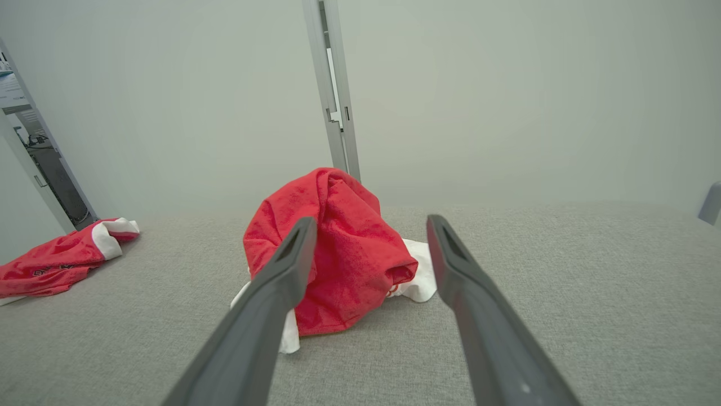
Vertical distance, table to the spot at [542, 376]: 15.0cm
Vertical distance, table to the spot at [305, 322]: 1.5cm
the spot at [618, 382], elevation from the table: 0.0cm
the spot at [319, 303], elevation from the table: 2.6cm
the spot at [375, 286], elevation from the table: 5.1cm
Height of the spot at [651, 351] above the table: 0.0cm
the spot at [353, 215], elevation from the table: 9.8cm
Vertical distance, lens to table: 20.9cm
